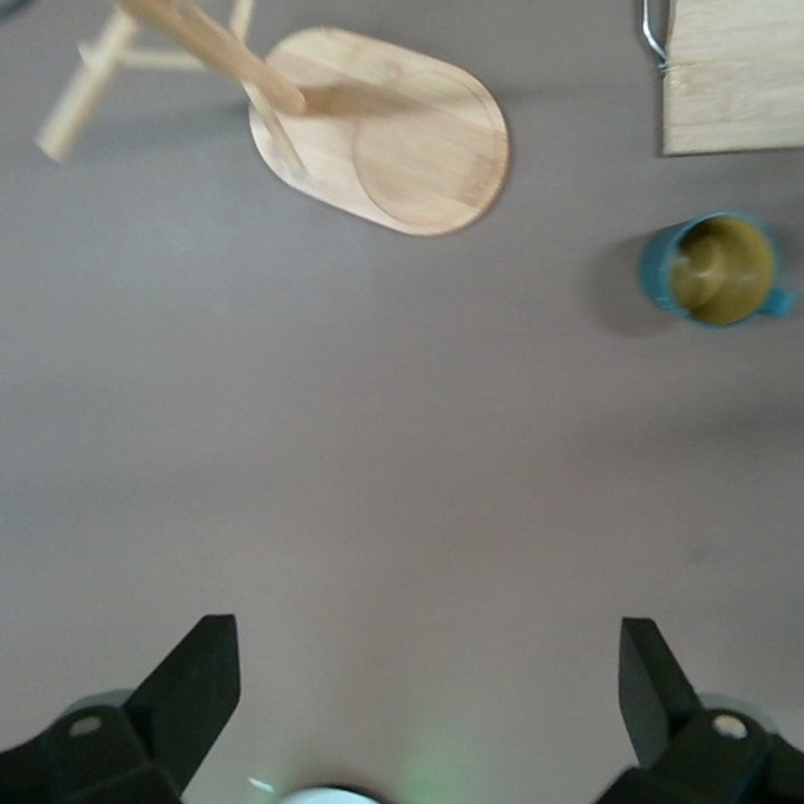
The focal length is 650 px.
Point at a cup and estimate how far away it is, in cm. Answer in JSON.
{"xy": [711, 267], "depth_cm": 54.7}
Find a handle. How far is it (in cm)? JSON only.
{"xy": [260, 74], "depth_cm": 43.2}
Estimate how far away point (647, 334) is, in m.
0.570
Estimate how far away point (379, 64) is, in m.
0.521
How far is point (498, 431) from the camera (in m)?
0.596
